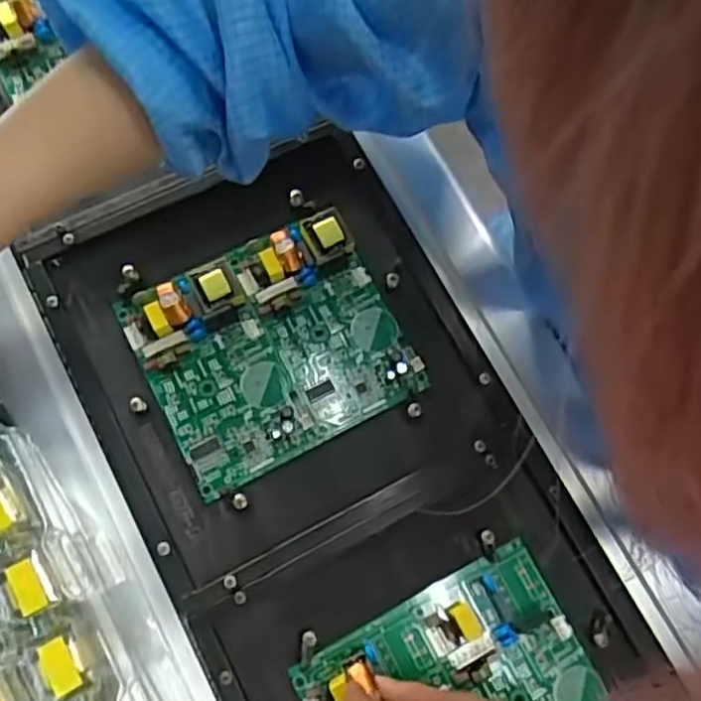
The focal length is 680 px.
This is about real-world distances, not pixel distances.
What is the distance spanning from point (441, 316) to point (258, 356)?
116 millimetres

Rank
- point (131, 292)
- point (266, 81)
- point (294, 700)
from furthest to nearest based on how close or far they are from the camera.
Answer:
point (131, 292) > point (294, 700) > point (266, 81)

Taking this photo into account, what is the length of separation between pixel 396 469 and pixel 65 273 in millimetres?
236

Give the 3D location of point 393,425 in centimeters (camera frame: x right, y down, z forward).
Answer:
(2.6, 4.6, 41.1)

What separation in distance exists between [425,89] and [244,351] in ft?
0.626

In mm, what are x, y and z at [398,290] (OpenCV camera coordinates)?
(30, -38, 422)

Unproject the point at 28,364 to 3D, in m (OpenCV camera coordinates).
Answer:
(-0.198, 0.009, 0.415)

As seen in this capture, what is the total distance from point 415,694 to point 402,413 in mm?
153

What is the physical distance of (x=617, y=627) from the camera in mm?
376

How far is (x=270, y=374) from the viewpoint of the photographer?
1.362 ft

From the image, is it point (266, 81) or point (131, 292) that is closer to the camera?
point (266, 81)

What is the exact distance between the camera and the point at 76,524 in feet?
1.212

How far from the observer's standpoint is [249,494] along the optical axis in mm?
398

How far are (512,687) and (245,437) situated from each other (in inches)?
8.17

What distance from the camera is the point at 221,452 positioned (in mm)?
404

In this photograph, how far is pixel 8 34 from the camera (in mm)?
415

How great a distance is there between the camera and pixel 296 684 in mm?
375

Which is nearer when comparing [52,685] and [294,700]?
[52,685]

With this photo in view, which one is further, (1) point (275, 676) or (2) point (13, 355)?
(2) point (13, 355)

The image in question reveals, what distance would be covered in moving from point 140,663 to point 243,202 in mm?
275

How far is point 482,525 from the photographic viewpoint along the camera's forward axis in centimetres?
40.0

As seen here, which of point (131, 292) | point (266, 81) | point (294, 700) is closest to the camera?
point (266, 81)

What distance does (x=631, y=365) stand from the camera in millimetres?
397
